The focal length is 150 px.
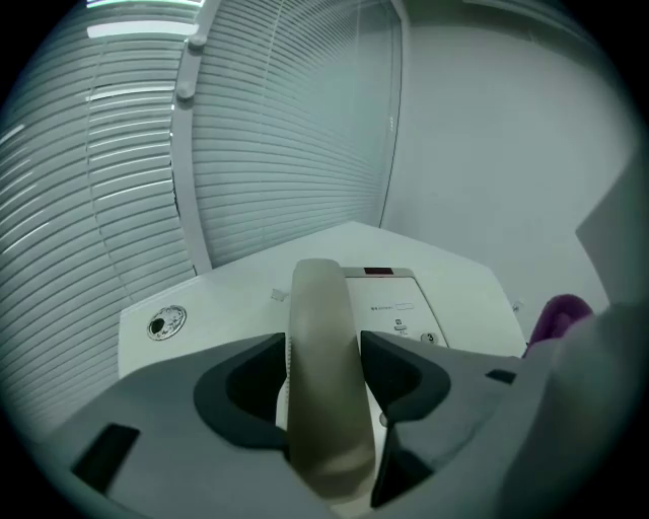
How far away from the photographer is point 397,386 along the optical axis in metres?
0.06

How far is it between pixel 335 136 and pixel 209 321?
24.57 inches

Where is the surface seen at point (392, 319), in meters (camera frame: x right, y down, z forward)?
(0.067, 0.063, 0.144)

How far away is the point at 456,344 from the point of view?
181 mm

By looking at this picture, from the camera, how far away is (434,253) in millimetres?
496

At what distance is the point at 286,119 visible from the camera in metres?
0.30

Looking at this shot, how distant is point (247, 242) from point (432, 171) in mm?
1060

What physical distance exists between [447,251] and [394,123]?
0.87m

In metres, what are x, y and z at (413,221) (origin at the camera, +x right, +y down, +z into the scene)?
(0.586, -0.254, 0.954)

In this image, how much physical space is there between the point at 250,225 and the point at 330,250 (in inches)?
8.71

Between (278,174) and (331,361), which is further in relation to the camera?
(278,174)

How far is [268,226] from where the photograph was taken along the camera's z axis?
40.1 cm

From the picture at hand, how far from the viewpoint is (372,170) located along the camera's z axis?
76.1 centimetres

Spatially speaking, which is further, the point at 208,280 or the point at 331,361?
the point at 208,280

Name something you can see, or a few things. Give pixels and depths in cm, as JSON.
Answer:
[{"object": "handset", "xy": [319, 299], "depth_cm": 10.3}]

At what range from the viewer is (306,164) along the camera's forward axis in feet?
1.38

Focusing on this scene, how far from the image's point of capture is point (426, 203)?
85.7 centimetres

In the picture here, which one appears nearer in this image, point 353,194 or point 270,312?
point 270,312
